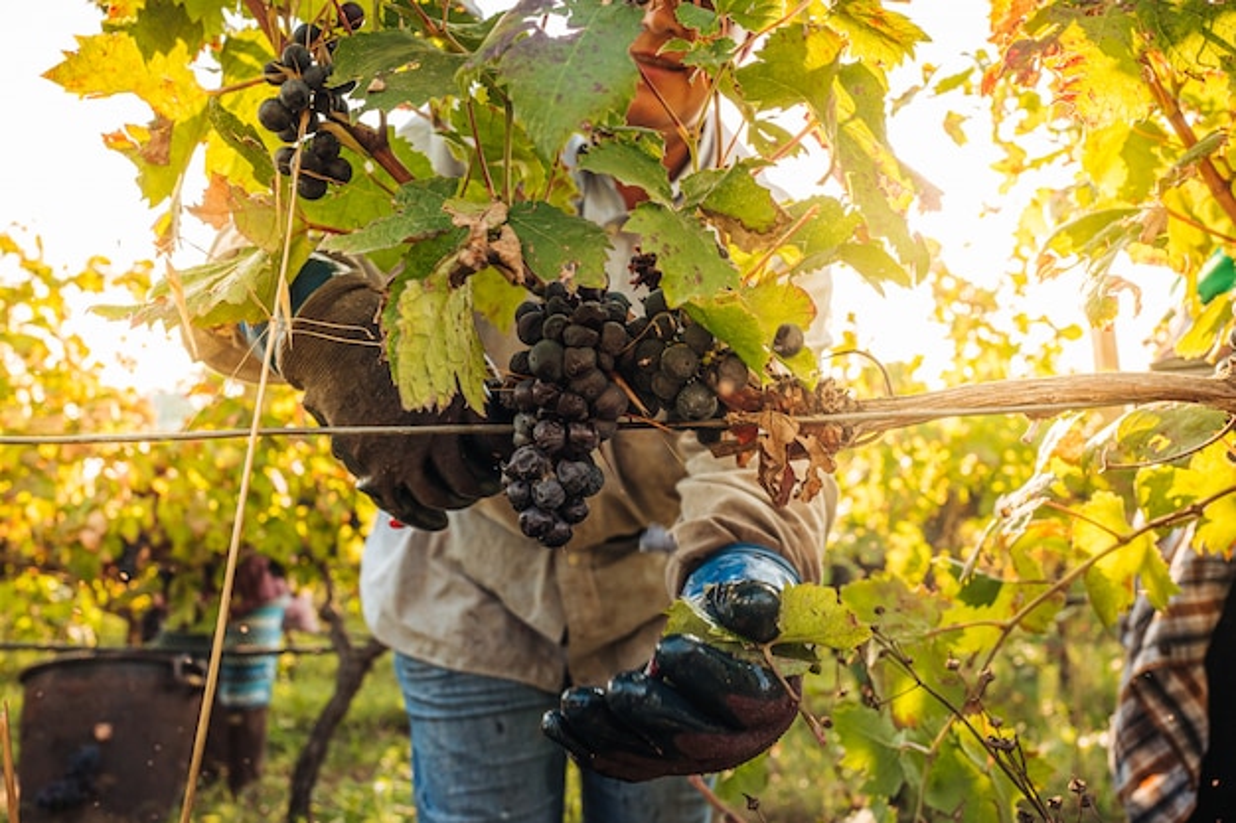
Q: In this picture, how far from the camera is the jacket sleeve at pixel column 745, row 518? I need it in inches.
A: 48.3 inches
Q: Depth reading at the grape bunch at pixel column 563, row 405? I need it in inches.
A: 39.8 inches
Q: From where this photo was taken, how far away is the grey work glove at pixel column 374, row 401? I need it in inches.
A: 44.9 inches
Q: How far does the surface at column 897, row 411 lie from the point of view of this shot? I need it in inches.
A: 42.1 inches
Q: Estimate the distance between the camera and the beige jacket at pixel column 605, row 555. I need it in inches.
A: 62.3 inches
